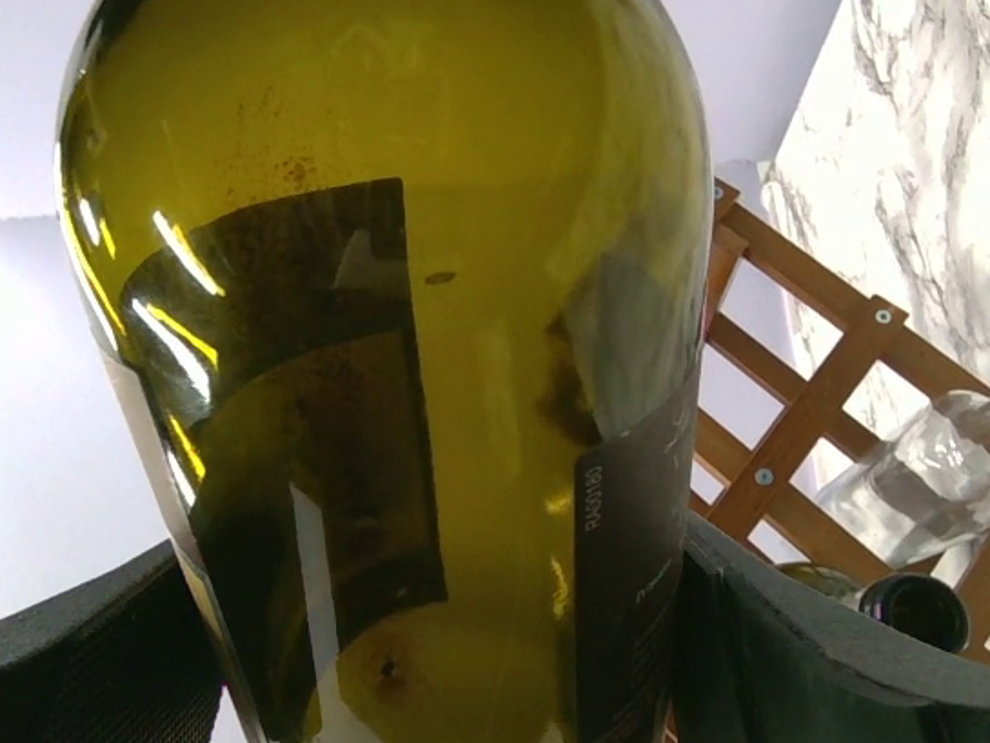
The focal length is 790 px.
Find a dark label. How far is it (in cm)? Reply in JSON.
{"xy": [633, 469], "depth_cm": 8.2}
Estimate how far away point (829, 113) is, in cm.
64.1
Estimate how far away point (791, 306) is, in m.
0.77
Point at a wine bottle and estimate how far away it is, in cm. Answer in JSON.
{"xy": [387, 169], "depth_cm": 6.4}
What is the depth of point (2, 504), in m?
0.76
